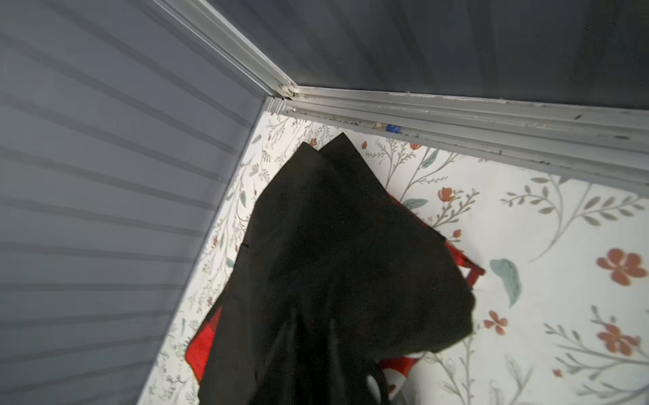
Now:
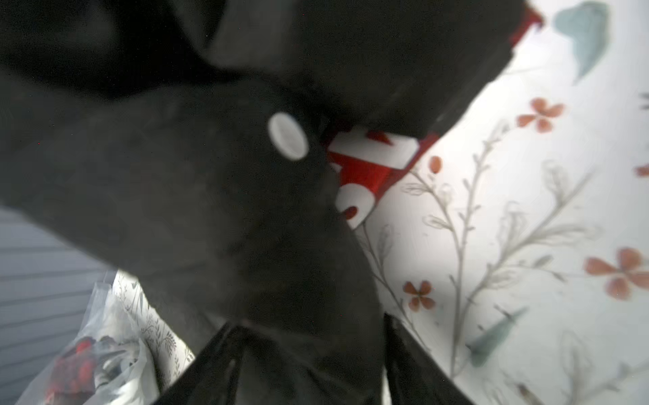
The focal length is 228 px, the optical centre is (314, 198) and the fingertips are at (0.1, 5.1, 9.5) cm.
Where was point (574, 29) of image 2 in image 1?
[501, 274]
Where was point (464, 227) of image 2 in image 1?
[467, 395]
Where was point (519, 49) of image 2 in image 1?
[476, 284]
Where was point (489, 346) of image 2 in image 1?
out of view
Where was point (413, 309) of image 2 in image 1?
out of view
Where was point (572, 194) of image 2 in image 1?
[525, 381]
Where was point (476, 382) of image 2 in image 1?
out of view
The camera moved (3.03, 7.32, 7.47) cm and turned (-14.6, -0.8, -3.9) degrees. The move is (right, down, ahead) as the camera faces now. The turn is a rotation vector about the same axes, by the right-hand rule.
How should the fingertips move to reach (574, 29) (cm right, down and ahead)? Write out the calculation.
In image 1: (501, 274)
Lens distortion: small, but non-square pixels can throw off triangulation
Depth ≈ 8.3 cm
Right of the camera ≈ 9.5 cm
Down from the camera ≈ -5.7 cm
Offset = (right, down, depth) - fingertips = (9.5, -5.7, 8.3) - (0.1, 5.1, 9.5) = (9.4, -10.8, -1.2) cm
If I closed now, would that point be between the fingertips? no
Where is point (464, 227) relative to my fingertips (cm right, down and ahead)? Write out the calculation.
In image 1: (467, 395)
Lens distortion: small, but non-square pixels can throw off triangulation
Depth ≈ 9.8 cm
Right of the camera = (x - centre x) · depth / focal length = (464 - 314) · 9.8 / 228 = 6.4 cm
Down from the camera = (y - centre y) · depth / focal length = (227 - 198) · 9.8 / 228 = 1.2 cm
Offset = (right, down, depth) - fingertips = (6.4, 1.2, 9.8) - (0.1, 5.1, 9.5) = (6.3, -3.9, 0.3) cm
If I closed now, would that point be between the fingertips? no
